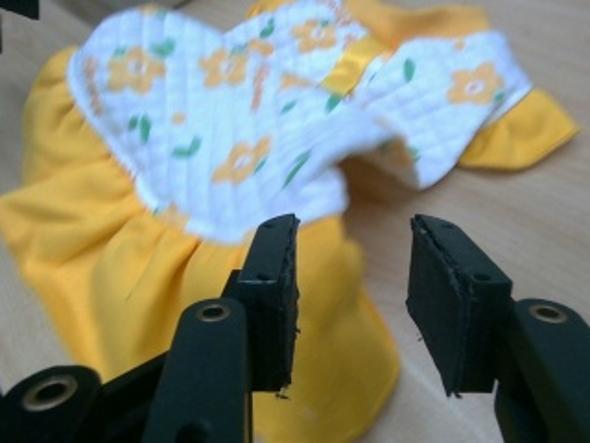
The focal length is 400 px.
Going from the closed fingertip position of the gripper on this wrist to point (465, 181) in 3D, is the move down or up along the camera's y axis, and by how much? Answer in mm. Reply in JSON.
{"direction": "up", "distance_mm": 26}

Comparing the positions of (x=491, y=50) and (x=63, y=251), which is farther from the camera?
(x=491, y=50)

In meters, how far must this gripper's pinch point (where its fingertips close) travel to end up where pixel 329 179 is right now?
0.043

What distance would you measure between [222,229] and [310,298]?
57 millimetres

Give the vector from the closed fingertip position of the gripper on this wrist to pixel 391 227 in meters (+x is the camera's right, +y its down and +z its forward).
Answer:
(0.029, -0.003, 0.073)

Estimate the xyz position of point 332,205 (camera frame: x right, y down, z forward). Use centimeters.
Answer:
(1.3, -0.5, 13.6)

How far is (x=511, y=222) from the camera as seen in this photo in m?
0.174

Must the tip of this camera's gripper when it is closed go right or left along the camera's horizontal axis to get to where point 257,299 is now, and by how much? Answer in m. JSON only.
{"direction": "left", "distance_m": 0.023}

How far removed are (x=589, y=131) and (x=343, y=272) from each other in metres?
0.167

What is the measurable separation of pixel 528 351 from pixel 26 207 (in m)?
0.213

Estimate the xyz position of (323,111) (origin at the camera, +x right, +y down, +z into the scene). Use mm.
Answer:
(12, -47, 170)

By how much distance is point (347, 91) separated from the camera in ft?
0.755

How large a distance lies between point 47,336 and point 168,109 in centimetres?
12.0

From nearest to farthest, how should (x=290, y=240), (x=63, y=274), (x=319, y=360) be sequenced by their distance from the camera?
(x=290, y=240)
(x=319, y=360)
(x=63, y=274)

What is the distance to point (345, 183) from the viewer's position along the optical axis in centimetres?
20.6

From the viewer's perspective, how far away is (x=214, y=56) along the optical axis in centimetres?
21.7

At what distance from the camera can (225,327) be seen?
0.214 feet

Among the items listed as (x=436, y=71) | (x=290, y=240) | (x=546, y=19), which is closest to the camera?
(x=290, y=240)

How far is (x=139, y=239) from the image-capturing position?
17.2cm

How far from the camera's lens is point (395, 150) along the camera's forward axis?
0.169 m

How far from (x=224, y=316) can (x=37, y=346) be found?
0.161 m

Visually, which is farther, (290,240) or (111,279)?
(111,279)

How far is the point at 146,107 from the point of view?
0.674 feet

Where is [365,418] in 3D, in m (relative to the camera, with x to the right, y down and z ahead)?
(0.025, 0.068, 0.137)

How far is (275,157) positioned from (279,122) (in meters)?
0.022

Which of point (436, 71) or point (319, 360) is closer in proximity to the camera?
point (319, 360)

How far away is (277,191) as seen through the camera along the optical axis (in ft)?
0.491
